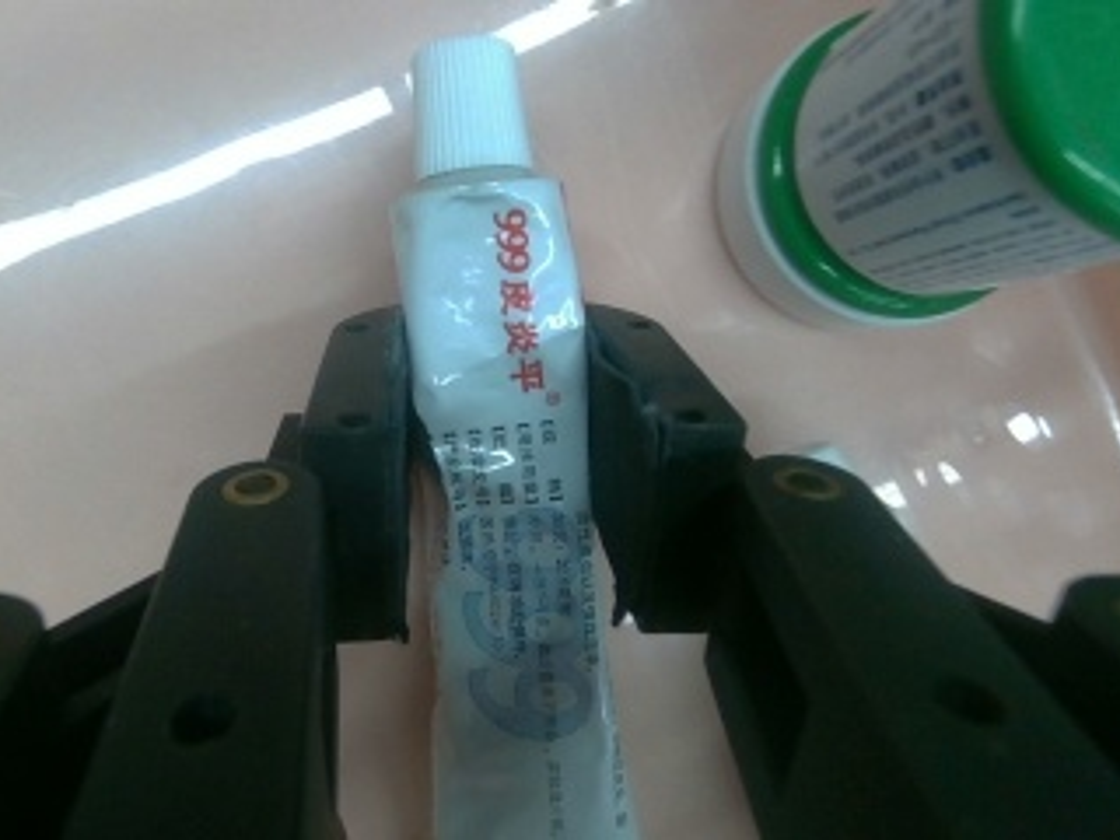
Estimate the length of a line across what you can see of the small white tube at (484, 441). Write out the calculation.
True span ≈ 2.0 cm
Edge pixels: (427, 445), (584, 435)
Span in pixels = √((584 − 427)² + (445 − 435)²) = 157 px
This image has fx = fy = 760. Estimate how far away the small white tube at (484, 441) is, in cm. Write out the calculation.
Distance from the camera = focal length × true span ÷ span in pixels = 760 × 2.0 ÷ 157 = 9.7 cm
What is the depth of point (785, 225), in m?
0.095
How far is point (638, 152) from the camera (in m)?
0.109
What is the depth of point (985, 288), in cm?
8.5
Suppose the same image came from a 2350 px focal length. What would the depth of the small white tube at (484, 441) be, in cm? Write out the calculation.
Distance from the camera = focal length × true span ÷ span in pixels = 2350 × 2.0 ÷ 157 = 29.9 cm
